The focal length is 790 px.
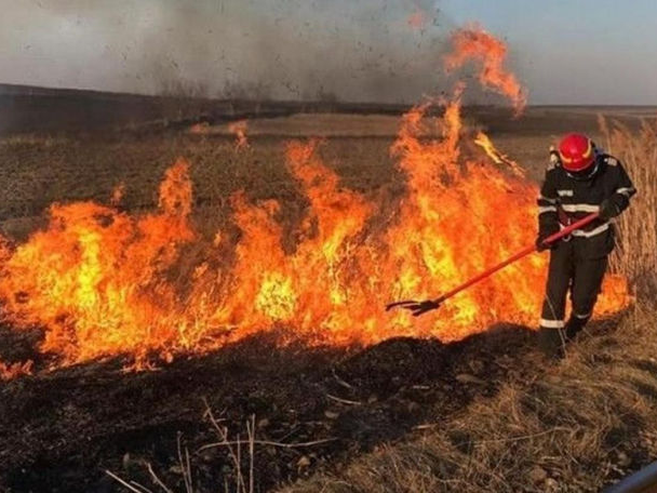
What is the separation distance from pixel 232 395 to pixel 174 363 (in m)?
1.03

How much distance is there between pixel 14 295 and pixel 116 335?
5.77ft

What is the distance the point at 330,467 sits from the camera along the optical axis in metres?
4.73

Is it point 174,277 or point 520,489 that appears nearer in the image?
point 520,489

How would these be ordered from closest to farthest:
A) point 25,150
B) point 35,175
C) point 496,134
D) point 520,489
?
point 520,489, point 35,175, point 25,150, point 496,134

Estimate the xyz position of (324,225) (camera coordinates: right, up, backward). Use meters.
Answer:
(-0.04, 0.22, -8.12)

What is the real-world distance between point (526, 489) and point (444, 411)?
1.36 meters

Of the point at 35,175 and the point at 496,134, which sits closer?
the point at 35,175

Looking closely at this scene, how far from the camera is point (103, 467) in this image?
4.78 metres

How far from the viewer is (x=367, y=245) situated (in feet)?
26.2

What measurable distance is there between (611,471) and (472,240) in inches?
150

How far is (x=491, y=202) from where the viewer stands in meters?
8.28

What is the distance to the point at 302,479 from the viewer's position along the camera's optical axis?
460cm

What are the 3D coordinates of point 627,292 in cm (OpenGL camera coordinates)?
(316, -49, -843)

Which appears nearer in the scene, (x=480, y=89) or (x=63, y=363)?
(x=63, y=363)

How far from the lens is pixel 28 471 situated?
471 cm

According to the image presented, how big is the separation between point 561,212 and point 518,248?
55.1 inches

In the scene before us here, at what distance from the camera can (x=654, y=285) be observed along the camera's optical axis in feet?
27.4

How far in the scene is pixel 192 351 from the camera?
695 cm

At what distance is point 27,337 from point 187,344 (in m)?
1.60

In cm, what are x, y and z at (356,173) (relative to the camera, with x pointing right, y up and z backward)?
(78, 207, -2255)

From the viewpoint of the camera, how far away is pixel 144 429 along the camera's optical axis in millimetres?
5292

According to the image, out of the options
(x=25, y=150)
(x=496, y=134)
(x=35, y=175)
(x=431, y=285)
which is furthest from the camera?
(x=496, y=134)
